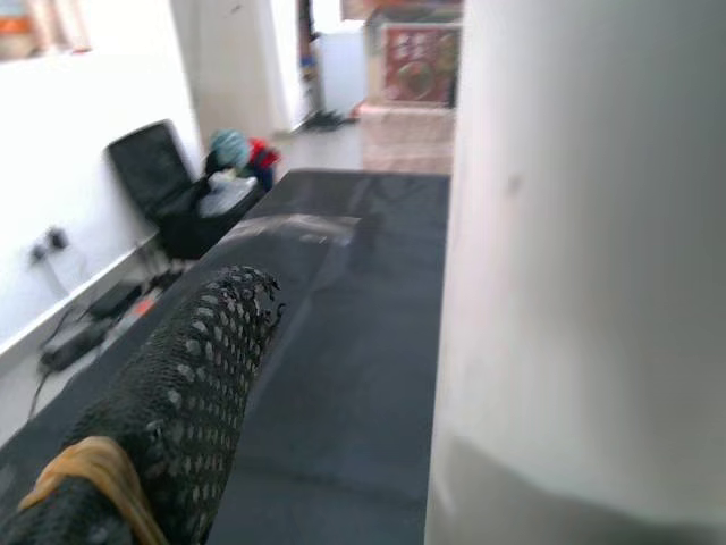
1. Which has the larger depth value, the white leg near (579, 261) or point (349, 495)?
Point (349, 495)
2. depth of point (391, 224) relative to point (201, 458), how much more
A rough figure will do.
0.45 meters
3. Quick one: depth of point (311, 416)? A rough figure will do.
0.28 meters
